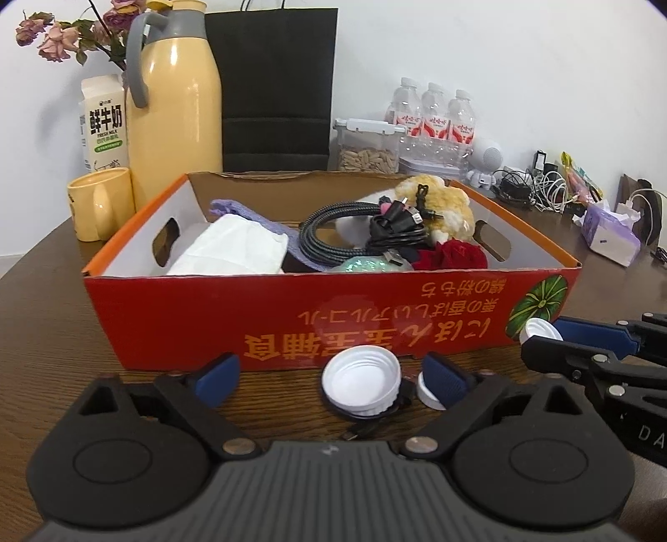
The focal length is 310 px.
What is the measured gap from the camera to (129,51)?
0.725 feet

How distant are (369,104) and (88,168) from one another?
0.545m

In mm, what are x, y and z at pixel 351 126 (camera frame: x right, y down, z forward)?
(32, -242, 456)

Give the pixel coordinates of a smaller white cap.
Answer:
(430, 394)

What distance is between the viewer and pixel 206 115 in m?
0.344

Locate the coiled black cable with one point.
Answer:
(346, 234)

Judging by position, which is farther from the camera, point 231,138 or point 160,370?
point 231,138

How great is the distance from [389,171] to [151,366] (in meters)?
0.459

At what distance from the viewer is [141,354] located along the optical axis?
0.510 feet

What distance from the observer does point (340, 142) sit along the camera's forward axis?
1.577 feet

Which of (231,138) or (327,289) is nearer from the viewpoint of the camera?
(327,289)

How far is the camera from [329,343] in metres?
0.169

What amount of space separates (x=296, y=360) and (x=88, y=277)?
12.5 cm

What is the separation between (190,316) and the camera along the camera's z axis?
0.144m

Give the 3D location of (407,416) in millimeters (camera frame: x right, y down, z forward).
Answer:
(42, 76, 157)

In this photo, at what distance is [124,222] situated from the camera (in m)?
0.338

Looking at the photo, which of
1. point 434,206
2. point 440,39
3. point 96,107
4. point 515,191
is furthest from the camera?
point 515,191

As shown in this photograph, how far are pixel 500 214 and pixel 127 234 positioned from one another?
32.6 centimetres

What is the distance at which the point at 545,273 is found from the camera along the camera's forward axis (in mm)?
170
